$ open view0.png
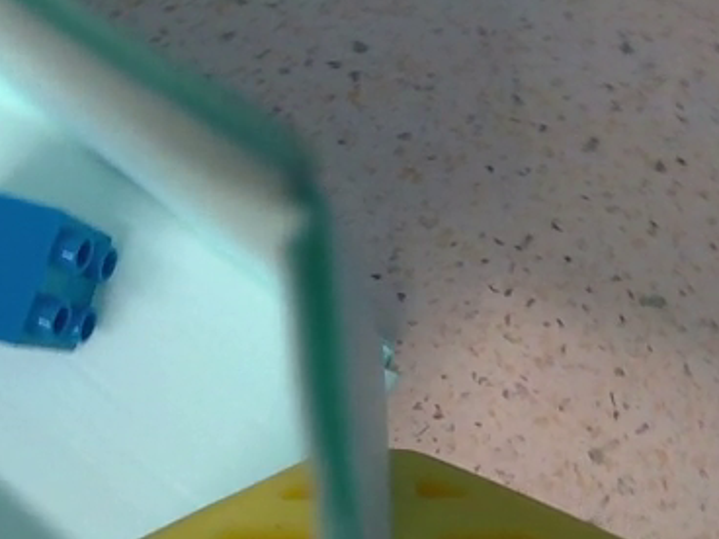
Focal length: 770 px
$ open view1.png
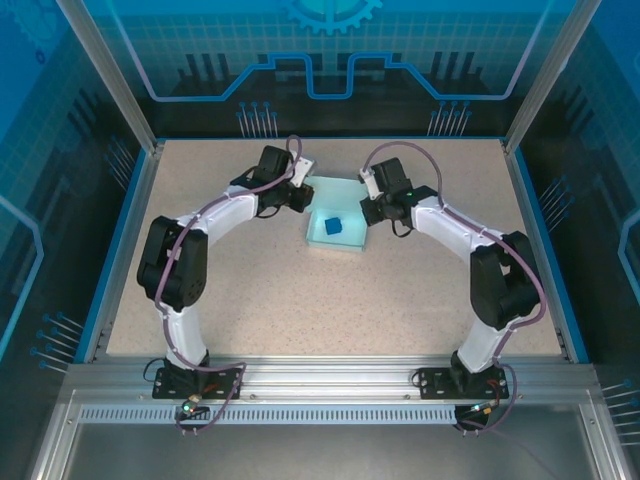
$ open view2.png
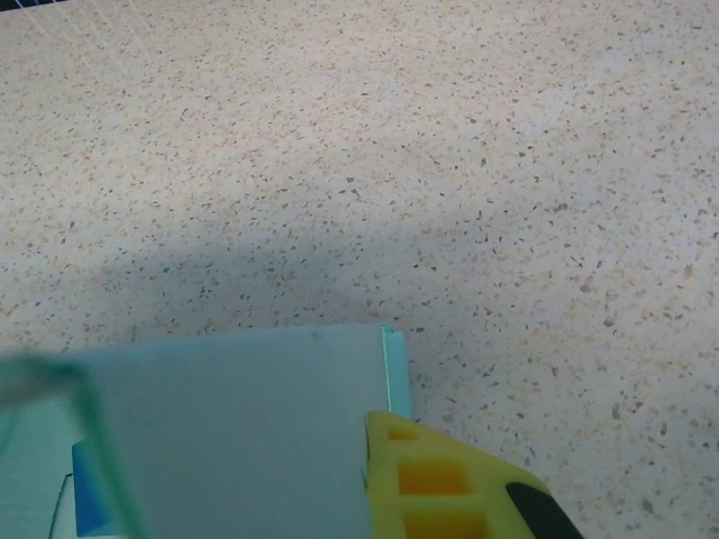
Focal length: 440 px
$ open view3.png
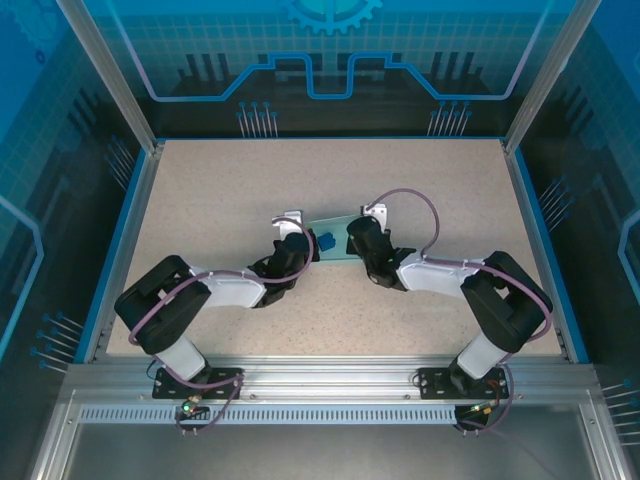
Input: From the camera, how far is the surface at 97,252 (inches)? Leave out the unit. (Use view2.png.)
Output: 9.8
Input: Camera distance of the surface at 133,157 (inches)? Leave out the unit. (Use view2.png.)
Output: 11.2
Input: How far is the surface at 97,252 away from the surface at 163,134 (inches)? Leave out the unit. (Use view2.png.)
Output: 3.7
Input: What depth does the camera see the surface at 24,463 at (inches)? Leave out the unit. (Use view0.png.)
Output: 7.9
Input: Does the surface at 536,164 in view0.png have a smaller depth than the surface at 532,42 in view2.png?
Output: Yep.
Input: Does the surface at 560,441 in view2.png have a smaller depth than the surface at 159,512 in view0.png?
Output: Yep.
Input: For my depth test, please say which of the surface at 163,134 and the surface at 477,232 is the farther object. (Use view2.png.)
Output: surface at 163,134
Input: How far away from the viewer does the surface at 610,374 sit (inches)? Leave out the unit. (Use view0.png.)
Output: 8.2
